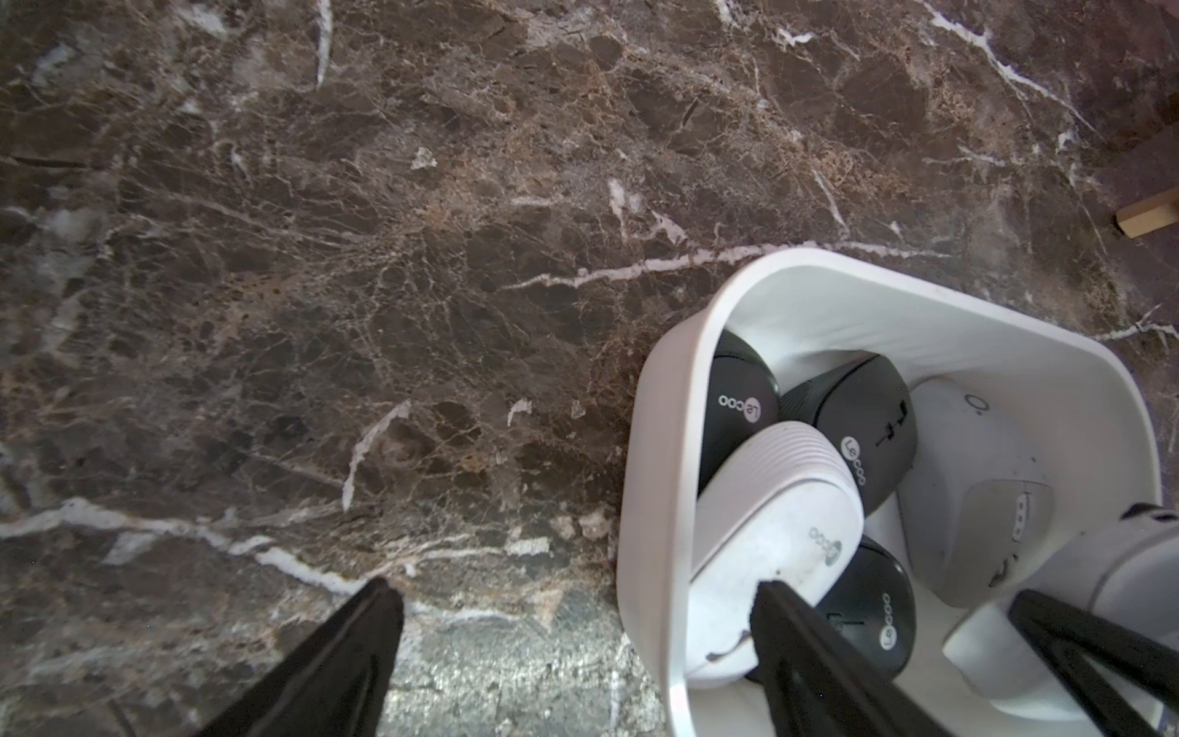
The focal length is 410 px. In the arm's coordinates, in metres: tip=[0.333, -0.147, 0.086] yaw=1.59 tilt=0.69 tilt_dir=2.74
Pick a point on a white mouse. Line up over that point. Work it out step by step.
White mouse: at (780, 510)
Where the gripper would land: (519, 533)
Offset right in the image ≈ 0.071 m
Offset up in the image ≈ 0.014 m
Image right, in the arm's axes = (cos(yaw), sin(yaw)) = (cos(1.59), sin(1.59)) = (-0.019, 1.000)
Image up, in the arm's axes = (-sin(yaw), cos(yaw)) = (-1.000, -0.019)
Move = offset right · image right + offset up · image up = 0.071 · (-0.019, 1.000) + 0.014 · (-1.000, -0.019) = (-0.015, 0.071) m
Goal = tip + move = (0.333, -0.147) + (-0.015, 0.071) = (0.318, -0.076) m
Length of the move = √((-0.015)² + 0.071²) = 0.073 m
Lined up already (within 0.02 m)? 0.073 ≥ 0.02, so no
